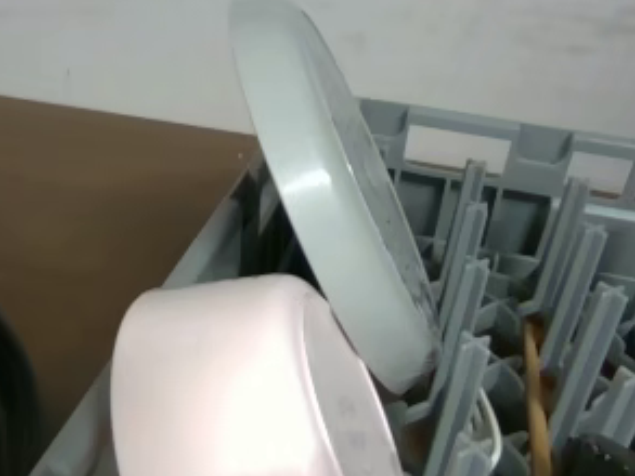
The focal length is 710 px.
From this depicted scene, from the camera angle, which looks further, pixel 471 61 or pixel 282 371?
pixel 471 61

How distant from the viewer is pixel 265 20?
0.269 m

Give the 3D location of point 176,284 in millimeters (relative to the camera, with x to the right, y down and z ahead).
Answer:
(-52, 17, 256)

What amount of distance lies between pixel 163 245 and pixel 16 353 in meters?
0.156

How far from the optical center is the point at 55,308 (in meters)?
0.395

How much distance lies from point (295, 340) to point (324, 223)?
0.055 m

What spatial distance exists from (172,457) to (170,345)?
0.032 meters

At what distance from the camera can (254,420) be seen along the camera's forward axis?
17.9 centimetres

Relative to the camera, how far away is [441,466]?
28.8 cm

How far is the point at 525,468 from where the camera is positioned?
0.311 meters

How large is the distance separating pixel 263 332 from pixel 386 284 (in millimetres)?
65

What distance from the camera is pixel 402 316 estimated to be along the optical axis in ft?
0.839

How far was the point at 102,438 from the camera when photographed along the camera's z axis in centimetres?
19.9

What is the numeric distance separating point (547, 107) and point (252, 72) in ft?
1.331

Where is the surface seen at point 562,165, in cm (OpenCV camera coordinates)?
(14.5, -4.4, 44.4)

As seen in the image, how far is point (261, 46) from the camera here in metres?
0.258

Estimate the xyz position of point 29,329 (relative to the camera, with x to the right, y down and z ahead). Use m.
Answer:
(-0.160, 0.051, 0.376)

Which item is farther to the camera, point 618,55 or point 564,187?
point 618,55

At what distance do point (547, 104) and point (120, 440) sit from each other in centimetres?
50.8

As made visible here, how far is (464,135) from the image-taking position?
449 millimetres

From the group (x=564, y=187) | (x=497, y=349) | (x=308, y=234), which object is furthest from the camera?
(x=564, y=187)

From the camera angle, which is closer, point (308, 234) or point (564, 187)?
point (308, 234)

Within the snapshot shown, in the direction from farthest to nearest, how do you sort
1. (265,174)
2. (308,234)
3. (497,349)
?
1. (497,349)
2. (265,174)
3. (308,234)
